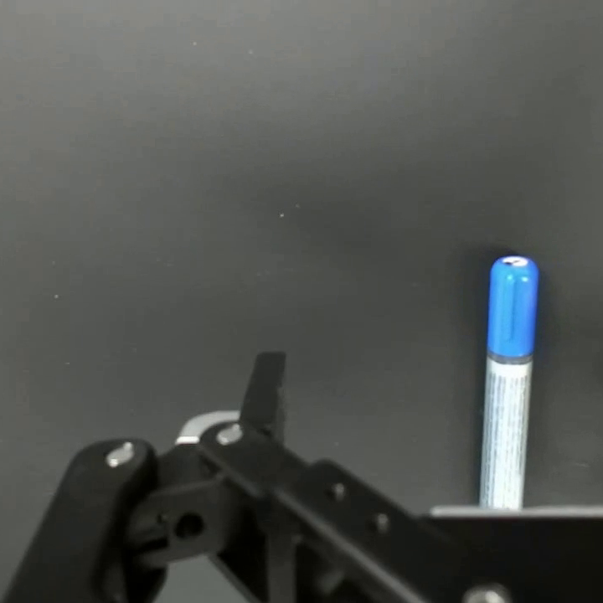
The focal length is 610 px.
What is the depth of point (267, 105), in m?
0.229
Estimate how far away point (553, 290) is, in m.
0.245
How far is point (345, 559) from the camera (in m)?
0.081
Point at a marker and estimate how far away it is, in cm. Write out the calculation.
Position in the image: (514, 273)
Edge pixels: (486, 380), (529, 383)
Span in the image = √((529 − 486)² + (383 − 380)²) = 43 px
Actual span ≈ 1.7 cm
Depth = focal length × actual span / span in the image = 610 × 1.7 / 43 = 24.1 cm
